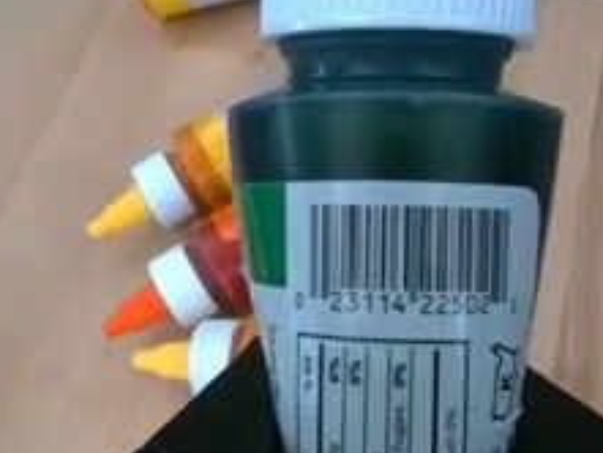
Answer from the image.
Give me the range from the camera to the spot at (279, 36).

85 mm

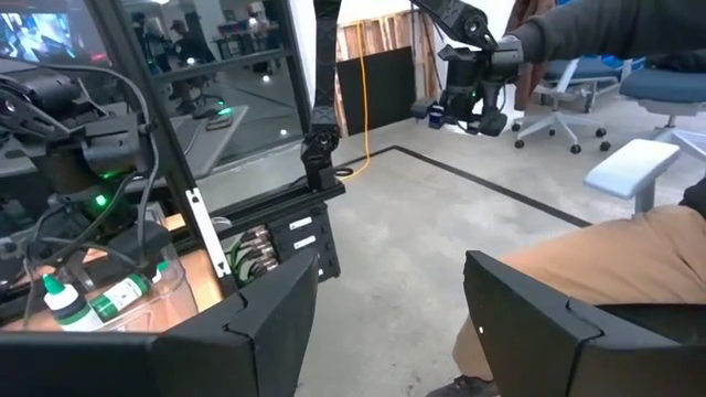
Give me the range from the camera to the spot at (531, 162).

2706 mm

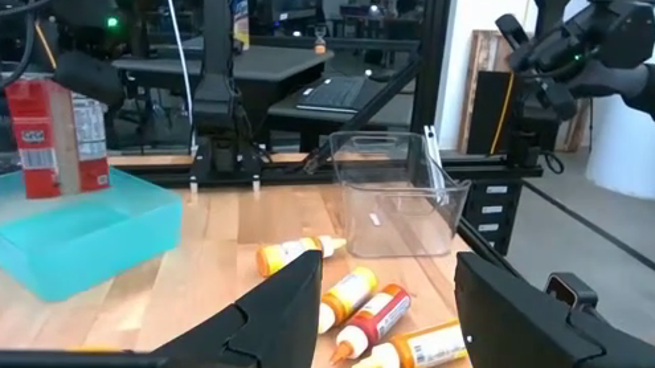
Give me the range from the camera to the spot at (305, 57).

1304 mm

